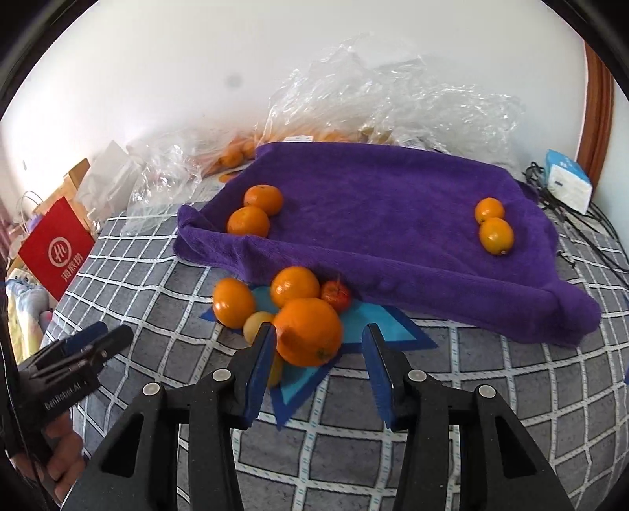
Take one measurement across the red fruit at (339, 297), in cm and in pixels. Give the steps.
Real size ≈ 2.3 cm
Edge pixels: (323, 284), (349, 306)
Size in pixels = sqrt((349 - 323)^2 + (306 - 284)^2) = 34 px
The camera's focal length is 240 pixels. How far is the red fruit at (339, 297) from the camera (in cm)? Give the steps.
Distance = focal length * real size / size in pixels = 240 * 2.3 / 34 = 16.2 cm
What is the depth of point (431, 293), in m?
0.144
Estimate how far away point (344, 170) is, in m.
0.297
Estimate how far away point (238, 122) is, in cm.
42.0
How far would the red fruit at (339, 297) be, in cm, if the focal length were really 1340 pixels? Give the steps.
Distance = focal length * real size / size in pixels = 1340 * 2.3 / 34 = 90.6 cm
